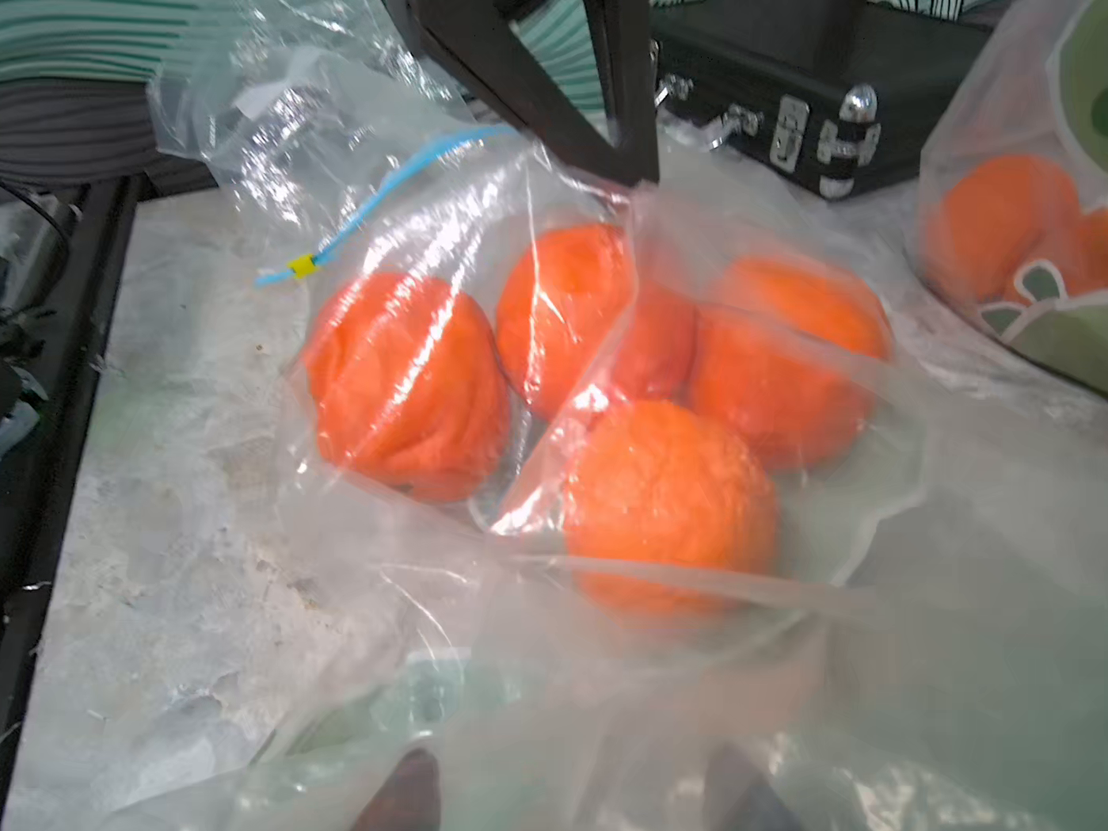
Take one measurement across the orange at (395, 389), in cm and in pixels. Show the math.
Physical size ≈ 6.1 cm
Opposite edges: (315, 403), (500, 373)
Size in pixels = sqrt((500 - 315)^2 + (403 - 373)^2) = 187 px
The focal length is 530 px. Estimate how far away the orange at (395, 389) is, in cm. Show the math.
Distance = focal length * physical size / size in pixels = 530 * 6.1 / 187 = 17.3 cm
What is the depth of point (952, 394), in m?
0.26
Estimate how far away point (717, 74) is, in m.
0.45
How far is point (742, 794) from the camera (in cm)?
7.9
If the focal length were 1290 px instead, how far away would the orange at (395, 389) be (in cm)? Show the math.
Distance = focal length * physical size / size in pixels = 1290 * 6.1 / 187 = 42.1 cm
